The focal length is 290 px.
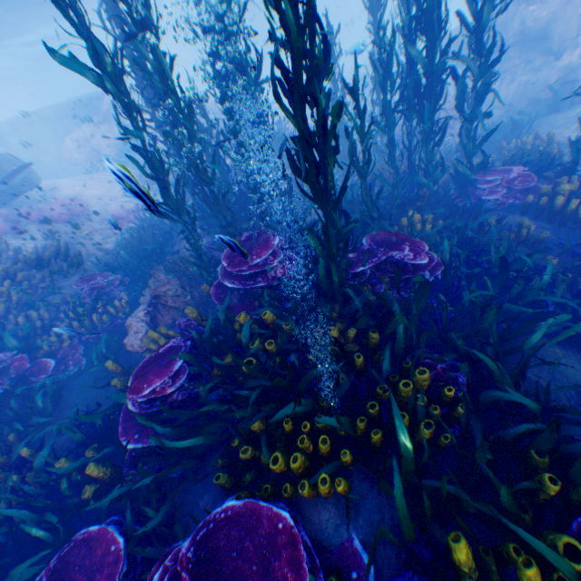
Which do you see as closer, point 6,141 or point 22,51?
point 6,141

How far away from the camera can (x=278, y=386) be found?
12.6ft

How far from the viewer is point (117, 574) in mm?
2904

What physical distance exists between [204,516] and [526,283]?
238 inches

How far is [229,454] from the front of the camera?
372cm

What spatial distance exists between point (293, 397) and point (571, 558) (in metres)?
2.67

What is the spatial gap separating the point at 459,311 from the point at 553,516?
2.34 metres

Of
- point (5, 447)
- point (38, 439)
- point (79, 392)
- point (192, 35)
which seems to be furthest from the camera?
point (192, 35)

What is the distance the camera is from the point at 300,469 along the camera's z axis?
8.91 ft

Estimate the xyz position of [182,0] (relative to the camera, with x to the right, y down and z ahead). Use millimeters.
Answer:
(-12137, -32449, 32500)

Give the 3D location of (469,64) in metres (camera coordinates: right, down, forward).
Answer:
(3.67, -4.64, 5.95)

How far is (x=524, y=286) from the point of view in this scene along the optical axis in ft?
16.1

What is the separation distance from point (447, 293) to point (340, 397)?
9.20 ft

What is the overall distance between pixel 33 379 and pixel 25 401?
1.58 feet

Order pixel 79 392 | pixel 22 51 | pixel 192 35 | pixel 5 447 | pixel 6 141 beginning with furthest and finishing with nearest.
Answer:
1. pixel 192 35
2. pixel 22 51
3. pixel 6 141
4. pixel 79 392
5. pixel 5 447

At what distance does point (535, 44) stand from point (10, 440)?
22.3 m

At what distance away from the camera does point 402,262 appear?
4.48m

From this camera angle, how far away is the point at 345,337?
3916 millimetres

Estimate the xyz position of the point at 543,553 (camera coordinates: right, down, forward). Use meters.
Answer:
(1.68, 1.74, 1.93)

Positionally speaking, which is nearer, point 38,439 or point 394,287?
point 394,287

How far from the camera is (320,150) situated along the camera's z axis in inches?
146

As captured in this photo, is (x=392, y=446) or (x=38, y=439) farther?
(x=38, y=439)

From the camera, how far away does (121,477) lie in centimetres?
409
